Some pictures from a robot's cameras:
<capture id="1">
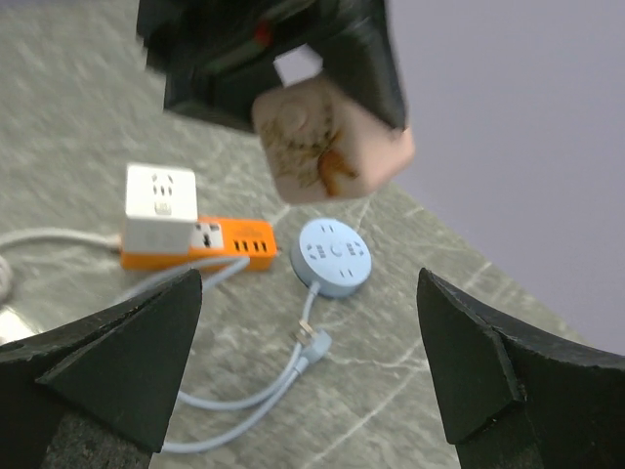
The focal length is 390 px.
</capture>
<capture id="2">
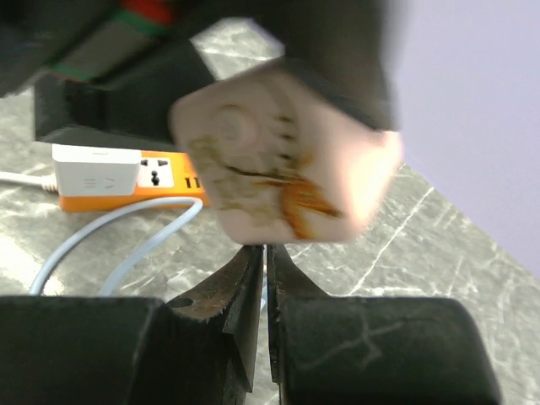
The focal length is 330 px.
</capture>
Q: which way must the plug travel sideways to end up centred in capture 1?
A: right
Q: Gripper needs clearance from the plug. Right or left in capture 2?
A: right
